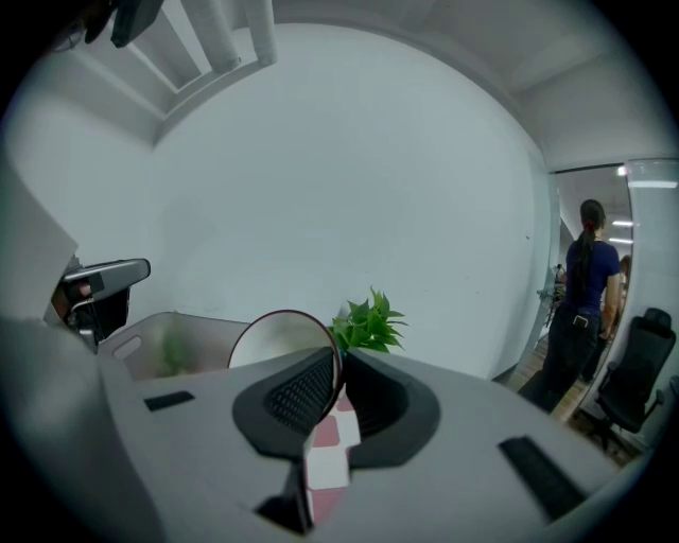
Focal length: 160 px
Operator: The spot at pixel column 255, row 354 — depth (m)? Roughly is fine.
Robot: About 0.12m
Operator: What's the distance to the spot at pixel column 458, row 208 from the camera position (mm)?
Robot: About 625mm
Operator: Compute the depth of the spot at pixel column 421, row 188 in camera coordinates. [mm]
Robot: About 578mm
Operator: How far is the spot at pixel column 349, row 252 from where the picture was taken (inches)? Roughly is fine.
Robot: About 22in
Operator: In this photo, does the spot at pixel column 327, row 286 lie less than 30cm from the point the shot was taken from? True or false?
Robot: False
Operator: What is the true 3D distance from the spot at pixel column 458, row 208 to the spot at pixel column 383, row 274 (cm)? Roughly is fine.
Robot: About 49cm
